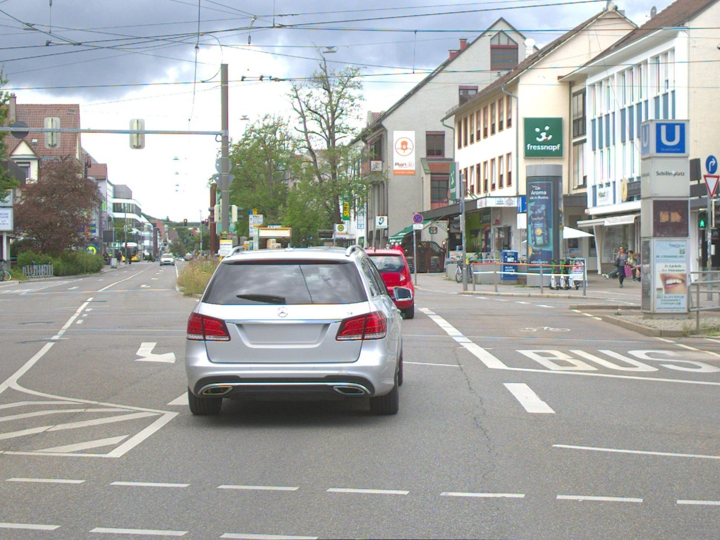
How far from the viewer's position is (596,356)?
21404 mm

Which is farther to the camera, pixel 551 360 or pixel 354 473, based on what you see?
pixel 551 360

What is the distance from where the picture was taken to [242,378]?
12.2 metres

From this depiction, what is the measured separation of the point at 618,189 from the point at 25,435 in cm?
6120

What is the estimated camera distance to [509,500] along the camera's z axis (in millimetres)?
9240

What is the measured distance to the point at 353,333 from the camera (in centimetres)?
1191

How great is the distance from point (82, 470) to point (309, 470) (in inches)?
60.7

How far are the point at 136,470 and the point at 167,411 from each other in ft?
11.9

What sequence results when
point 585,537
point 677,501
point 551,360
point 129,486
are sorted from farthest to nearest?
point 551,360 > point 129,486 > point 677,501 > point 585,537

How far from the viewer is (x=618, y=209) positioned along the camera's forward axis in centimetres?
7119

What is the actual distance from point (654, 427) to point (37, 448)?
502cm

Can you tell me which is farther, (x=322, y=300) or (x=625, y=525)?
(x=322, y=300)

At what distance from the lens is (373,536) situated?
26.9 ft

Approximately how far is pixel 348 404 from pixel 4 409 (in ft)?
12.6

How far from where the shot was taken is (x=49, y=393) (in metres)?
15.9

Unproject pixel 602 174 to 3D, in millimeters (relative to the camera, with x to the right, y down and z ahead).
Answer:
(11638, -4546, 74002)

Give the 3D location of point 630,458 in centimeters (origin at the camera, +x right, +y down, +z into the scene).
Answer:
(193, 134, 1103)

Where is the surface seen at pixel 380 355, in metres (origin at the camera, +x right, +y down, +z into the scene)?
(0.16, 0.68, 12.27)

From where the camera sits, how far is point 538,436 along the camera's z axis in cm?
1220

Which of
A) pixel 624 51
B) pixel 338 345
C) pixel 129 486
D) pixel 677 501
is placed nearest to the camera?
pixel 677 501

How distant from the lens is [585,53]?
77.5m

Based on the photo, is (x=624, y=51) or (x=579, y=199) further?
(x=579, y=199)

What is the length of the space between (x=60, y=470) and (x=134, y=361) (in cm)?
1007
